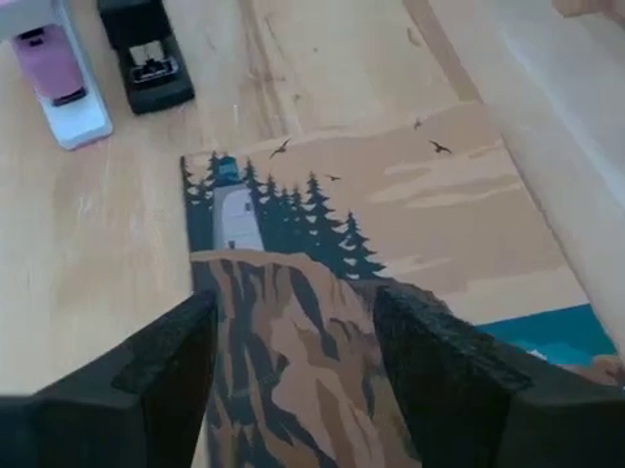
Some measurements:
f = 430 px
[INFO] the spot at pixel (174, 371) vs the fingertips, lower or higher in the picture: lower
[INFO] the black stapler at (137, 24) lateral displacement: left 2.7 inches
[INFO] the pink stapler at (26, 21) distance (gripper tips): 6.3 inches
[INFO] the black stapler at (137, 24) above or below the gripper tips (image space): above
